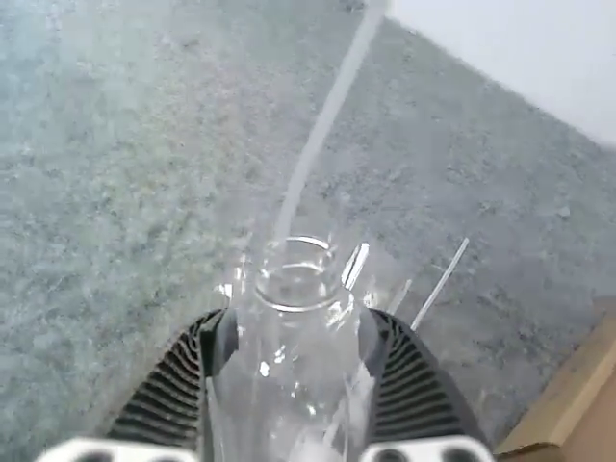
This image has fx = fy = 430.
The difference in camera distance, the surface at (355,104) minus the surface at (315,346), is 0.15 m.
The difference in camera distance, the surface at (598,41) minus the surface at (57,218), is 0.09 m.
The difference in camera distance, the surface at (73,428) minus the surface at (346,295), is -0.05 m.
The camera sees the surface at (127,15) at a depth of 0.41 m.
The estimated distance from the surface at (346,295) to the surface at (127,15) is 0.35 m.
